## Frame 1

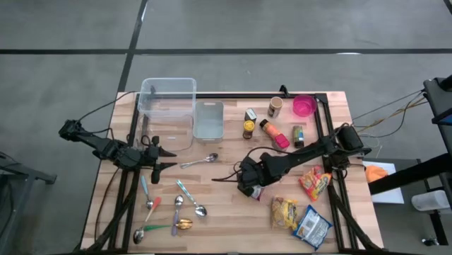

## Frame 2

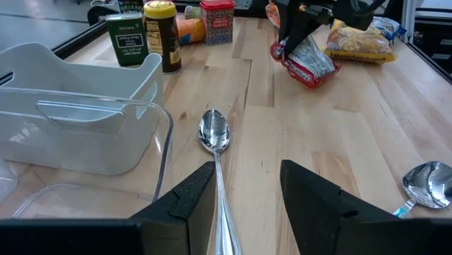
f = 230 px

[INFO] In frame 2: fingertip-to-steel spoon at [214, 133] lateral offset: Left: 3 centimeters
